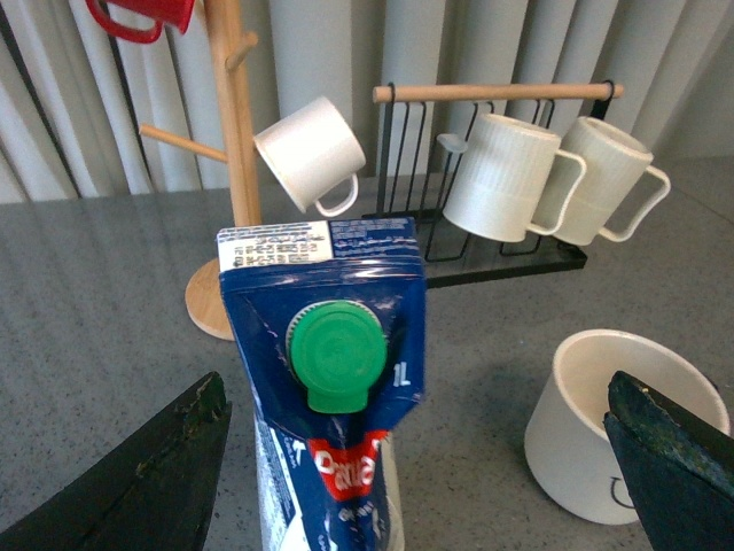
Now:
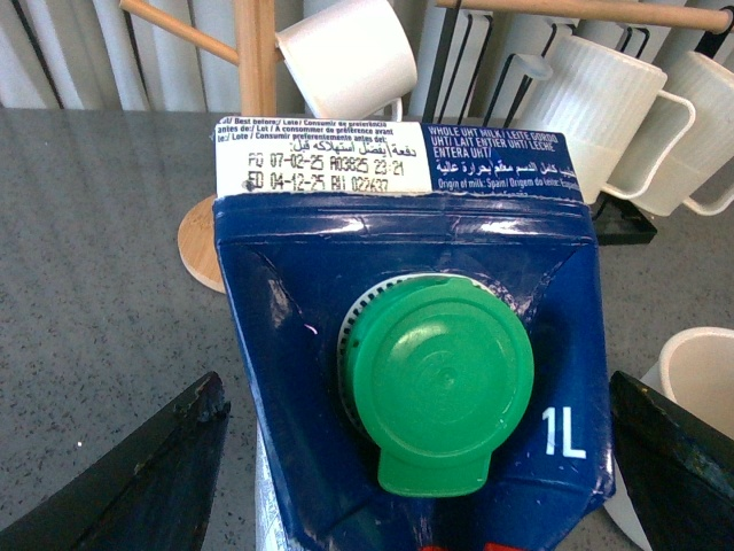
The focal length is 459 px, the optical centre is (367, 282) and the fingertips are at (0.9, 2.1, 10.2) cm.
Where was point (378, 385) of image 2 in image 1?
[304, 357]
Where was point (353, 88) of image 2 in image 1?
[314, 173]
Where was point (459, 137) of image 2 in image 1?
[348, 226]
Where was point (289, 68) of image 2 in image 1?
[265, 161]
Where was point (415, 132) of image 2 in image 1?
[323, 226]
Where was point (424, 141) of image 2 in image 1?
[328, 231]
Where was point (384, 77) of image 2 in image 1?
[337, 163]
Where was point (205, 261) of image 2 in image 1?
[209, 314]
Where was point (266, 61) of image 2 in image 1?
[248, 157]
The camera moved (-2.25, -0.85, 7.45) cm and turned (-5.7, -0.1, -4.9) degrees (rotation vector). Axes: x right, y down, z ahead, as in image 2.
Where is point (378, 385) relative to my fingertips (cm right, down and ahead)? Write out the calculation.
Same point in image 1: (304, 357)
Lens distortion: small
Corrected for the turn = (304, 357) rotated by (5.7, 0.1, 4.9) degrees = (301, 305)
Disparity in y = 305 - 385 = -80 px
Pixels from centre = 305 - 282 = 23 px
Depth = (focal length × move down - pixels from centre × move ahead) / disparity = (459 × (-0.85) - 23 × 7.45) / (-80) = (-390.15 - 171.35) / (-80) = -561.5 / (-80) = 7.0 cm
Right of the camera = (x - centre x) × depth / focal length = (378 - 367) × 7.0 / 459 = 0.2 cm
Down from the camera = (y - centre y) × depth / focal length = (385 - 282) × 7.0 / 459 = 1.6 cm
From the fingertips = (right, down, depth) - fingertips = (0.2, 1.6, 7.0) - (0.9, 2.1, 10.2) = (-0.7, -0.5, -3.2) cm
Is that point where the fingertips would close? no
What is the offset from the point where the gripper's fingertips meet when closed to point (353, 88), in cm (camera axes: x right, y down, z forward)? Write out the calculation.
Same point in image 1: (314, 173)
Lens distortion: small
Corrected for the turn = (314, 173) rotated by (5.7, 0.1, 4.9) degrees = (325, 119)
Disparity in y = 119 - 88 = 31 px
Pixels from centre = 119 - 282 = -163 px
Depth = (focal length × move down - pixels from centre × move ahead) / disparity = (459 × (-0.85) - (-163) × 7.45) / 31 = (-390.15 - (-1214.35)) / 31 = 824.2 / 31 = 26.6 cm
Right of the camera = (x - centre x) × depth / focal length = (353 - 367) × 26.6 / 459 = -0.8 cm
Down from the camera = (y - centre y) × depth / focal length = (88 - 282) × 26.6 / 459 = -11.2 cm
From the fingertips = (right, down, depth) - fingertips = (-0.8, -11.2, 26.6) - (0.9, 2.1, 10.2) = (-1.7, -13.3, 16.4) cm
Is that point where the fingertips would close? no
